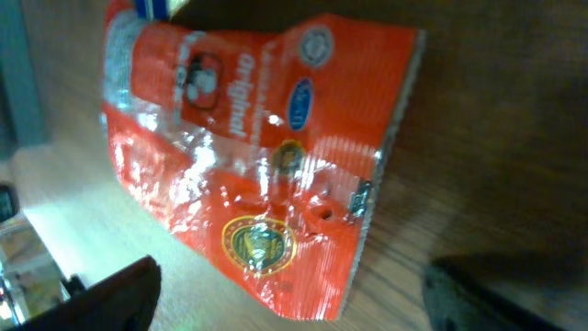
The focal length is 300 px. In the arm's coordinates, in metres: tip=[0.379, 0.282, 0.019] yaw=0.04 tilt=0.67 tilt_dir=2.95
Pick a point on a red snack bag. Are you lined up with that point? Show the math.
Red snack bag: at (254, 116)
Going straight down, the gripper lands at: (337, 237)
Error right in the picture ≈ -0.014 m
Error up in the picture ≈ 0.049 m
Picture right, in the arm's axes = (cos(yaw), sin(yaw)) = (cos(0.04), sin(0.04)) = (0.999, 0.040)
Picture up, in the arm's axes = (-sin(yaw), cos(yaw)) = (-0.040, 0.999)
Move = error right × picture right + error up × picture up = -0.014 × (0.999, 0.040) + 0.049 × (-0.040, 0.999) = (-0.016, 0.048) m
Goal = tip + move = (0.379, 0.282) + (-0.016, 0.048) = (0.363, 0.330) m
Length of the move = √((-0.016)² + 0.048²) = 0.051 m
Lined up (within 0.02 m)? 0.051 ≥ 0.02, so no
